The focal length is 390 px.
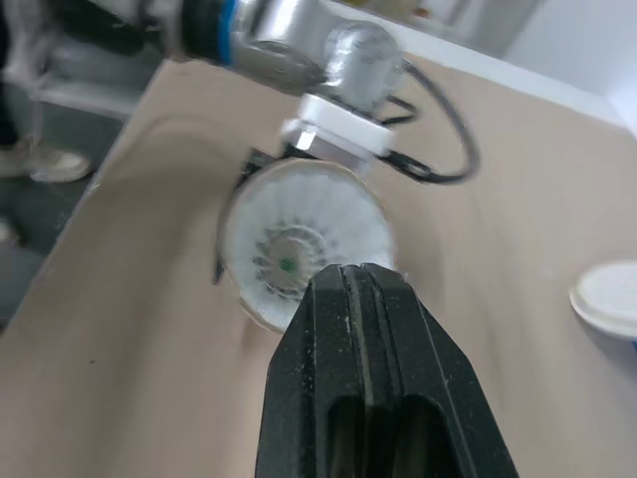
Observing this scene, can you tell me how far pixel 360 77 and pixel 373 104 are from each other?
0.019 metres

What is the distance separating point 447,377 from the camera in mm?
61

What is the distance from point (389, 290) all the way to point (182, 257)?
0.803 ft

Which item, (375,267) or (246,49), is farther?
(246,49)

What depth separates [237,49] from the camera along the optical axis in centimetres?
25.5

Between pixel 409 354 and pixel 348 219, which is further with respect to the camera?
pixel 348 219

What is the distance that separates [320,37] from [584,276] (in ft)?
1.194

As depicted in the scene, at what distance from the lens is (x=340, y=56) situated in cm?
24.8

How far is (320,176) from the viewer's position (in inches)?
7.00

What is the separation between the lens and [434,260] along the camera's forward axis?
36.9cm

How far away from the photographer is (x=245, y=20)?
24.6 cm

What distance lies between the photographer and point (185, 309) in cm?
26.8

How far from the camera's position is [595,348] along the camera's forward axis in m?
0.359

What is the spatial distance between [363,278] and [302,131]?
0.142m

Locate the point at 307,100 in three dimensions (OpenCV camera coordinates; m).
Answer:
(-0.007, -0.073, 0.203)

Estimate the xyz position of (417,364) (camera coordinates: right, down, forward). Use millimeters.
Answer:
(15, 20, 61)

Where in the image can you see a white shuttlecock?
(298, 245)

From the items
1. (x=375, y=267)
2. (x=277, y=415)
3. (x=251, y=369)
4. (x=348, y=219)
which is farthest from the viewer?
(x=251, y=369)
